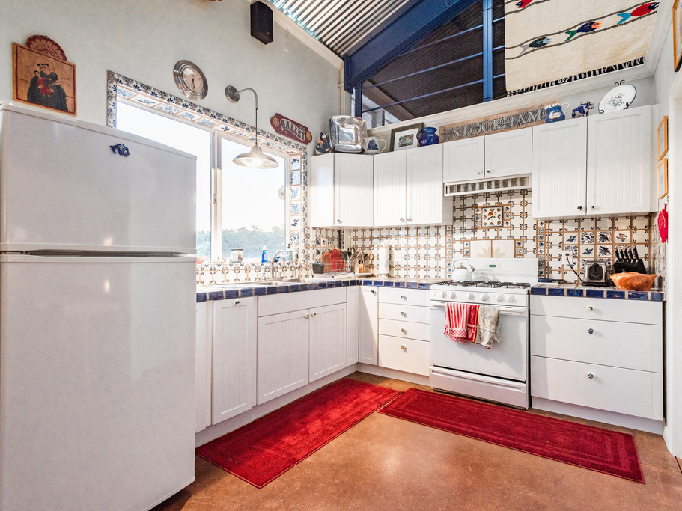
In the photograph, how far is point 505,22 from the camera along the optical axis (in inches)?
122

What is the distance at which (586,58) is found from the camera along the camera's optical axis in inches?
117

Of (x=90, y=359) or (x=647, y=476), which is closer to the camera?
(x=90, y=359)

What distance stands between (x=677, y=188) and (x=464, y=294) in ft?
4.70

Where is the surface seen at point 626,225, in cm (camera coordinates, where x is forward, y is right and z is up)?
(287, 221, 23)

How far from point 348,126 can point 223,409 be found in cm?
287

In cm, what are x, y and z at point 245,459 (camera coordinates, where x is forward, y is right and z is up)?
(213, -52, -113)

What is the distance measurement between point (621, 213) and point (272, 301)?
2.61m

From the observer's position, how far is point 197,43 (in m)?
2.83

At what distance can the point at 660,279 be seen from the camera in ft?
7.94

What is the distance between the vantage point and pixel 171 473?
1.74 metres

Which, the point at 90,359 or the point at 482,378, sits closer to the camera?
the point at 90,359

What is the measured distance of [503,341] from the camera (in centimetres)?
276

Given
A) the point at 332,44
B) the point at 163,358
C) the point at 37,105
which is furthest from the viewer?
the point at 332,44

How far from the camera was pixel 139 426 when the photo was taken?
1.61 m

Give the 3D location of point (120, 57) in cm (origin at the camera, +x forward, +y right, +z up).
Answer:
(238, -134, 120)

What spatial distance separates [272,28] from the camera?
3.42 metres

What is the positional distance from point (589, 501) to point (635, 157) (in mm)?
2226

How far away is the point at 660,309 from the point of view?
7.45ft

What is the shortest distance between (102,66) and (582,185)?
3.30 meters

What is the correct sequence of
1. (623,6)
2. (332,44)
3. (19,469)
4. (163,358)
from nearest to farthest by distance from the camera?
(19,469) → (163,358) → (623,6) → (332,44)

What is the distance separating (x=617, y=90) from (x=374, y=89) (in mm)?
2477

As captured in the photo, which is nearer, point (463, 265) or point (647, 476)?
point (647, 476)
